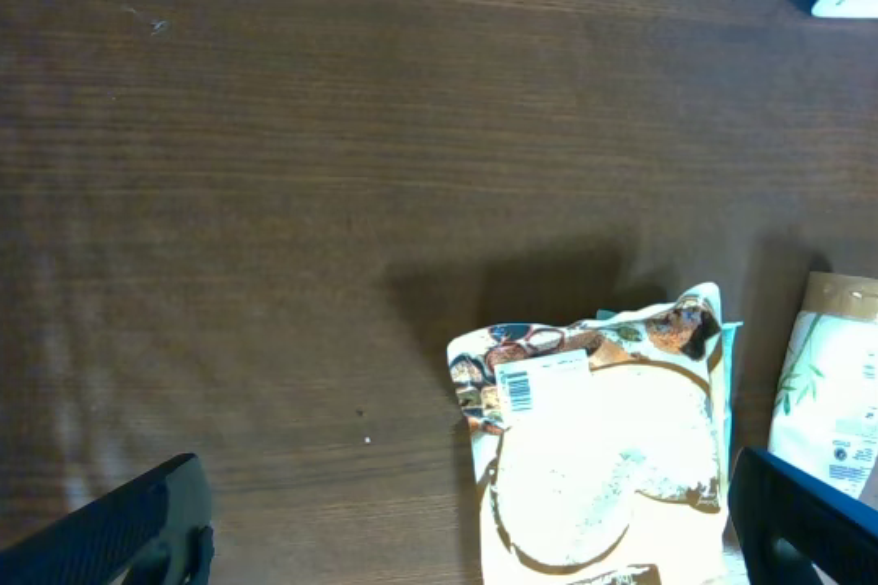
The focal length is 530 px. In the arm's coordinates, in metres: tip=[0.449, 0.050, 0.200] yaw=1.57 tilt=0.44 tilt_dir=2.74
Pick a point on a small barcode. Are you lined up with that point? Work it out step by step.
Small barcode: at (516, 379)
Where the gripper would land: (402, 334)
Error right in the picture ~ 0.057 m
Error up in the picture ~ -0.020 m
Picture right, in the arm's axes = (cos(yaw), sin(yaw)) = (cos(1.57), sin(1.57)) = (0.001, 1.000)
Picture up, in the arm's axes = (-sin(yaw), cos(yaw)) = (-1.000, 0.001)
Move = error right * picture right + error up * picture up = 0.057 * (0.001, 1.000) + (-0.020) * (-1.000, 0.001) = (0.020, 0.057) m
New position = tip + move = (0.449, 0.050) + (0.020, 0.057) = (0.469, 0.107) m
Length of the move = sqrt(0.020**2 + 0.057**2) = 0.060 m
Lined up (within 0.02 m)? 0.060 >= 0.02, so no
